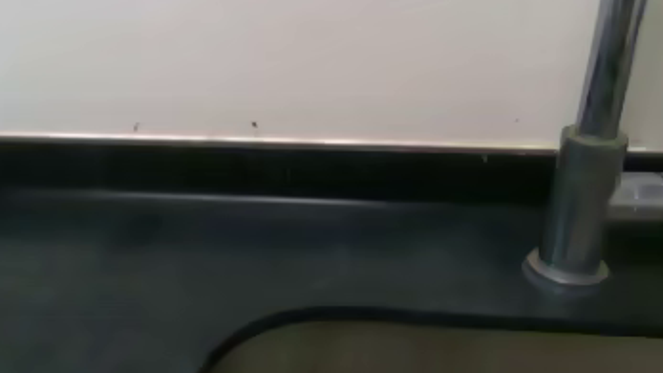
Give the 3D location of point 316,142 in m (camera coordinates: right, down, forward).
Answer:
(-0.013, -0.034, 0.492)

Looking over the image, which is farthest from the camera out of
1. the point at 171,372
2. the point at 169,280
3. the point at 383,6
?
the point at 383,6

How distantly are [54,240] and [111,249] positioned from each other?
0.161ft

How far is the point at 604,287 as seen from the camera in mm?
410

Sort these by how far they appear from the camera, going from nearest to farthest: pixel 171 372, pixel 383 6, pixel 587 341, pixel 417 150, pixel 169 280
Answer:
pixel 171 372, pixel 587 341, pixel 169 280, pixel 383 6, pixel 417 150

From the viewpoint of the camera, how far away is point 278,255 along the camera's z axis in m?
0.432

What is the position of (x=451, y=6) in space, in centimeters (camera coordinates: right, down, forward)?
(8.3, -12.6, 45.5)

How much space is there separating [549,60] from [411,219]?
0.149 m

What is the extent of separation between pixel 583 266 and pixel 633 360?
0.216 feet

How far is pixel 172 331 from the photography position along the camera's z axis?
1.177 feet

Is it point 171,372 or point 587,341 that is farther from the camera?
point 587,341

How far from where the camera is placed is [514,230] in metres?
0.469

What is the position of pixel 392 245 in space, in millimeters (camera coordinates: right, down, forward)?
(42, 42, 447)

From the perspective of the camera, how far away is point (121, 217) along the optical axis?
0.478 metres

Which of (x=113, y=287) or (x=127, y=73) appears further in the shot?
(x=127, y=73)

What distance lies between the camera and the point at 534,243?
452 millimetres

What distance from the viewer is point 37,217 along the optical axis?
0.477m

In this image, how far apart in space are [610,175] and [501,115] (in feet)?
0.393

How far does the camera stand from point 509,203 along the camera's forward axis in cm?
49.7

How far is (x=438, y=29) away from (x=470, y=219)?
5.54 inches

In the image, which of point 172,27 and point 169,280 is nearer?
point 169,280

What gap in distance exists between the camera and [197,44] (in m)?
0.471

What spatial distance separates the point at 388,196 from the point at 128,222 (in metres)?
0.203
